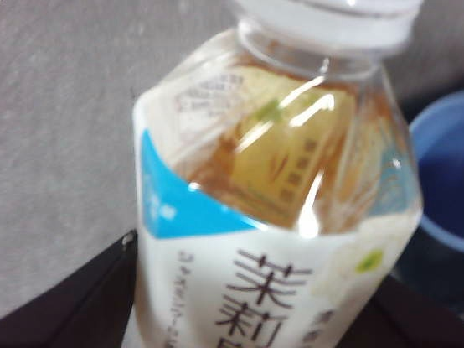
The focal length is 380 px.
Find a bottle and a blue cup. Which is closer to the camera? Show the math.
Bottle: at (280, 193), depth ~ 12.3 cm
Blue cup: at (451, 129), depth ~ 24.1 cm
Compare the depths: 12.3 < 24.1
Closer to the camera: bottle
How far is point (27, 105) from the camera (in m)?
0.55
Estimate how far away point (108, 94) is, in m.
0.49
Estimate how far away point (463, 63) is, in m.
0.33
